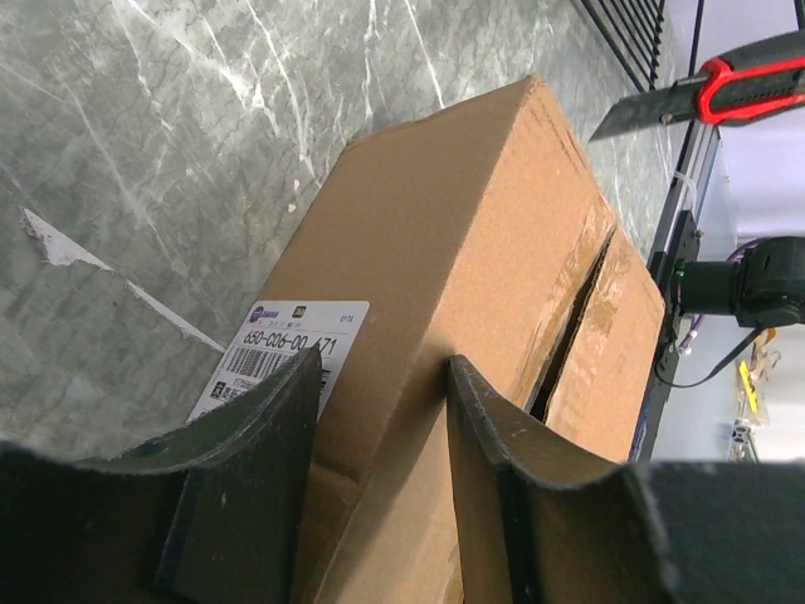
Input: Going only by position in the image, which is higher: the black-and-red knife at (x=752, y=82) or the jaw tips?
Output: the black-and-red knife at (x=752, y=82)
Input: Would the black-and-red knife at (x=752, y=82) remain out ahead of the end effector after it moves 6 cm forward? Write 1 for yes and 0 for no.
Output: 1
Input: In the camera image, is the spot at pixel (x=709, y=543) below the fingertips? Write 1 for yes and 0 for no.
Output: 1
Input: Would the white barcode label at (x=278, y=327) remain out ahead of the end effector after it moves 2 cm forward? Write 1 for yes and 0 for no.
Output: 1
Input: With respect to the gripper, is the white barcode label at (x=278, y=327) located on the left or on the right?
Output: left
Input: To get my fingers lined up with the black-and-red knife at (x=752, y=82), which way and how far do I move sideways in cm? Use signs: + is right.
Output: +14.9
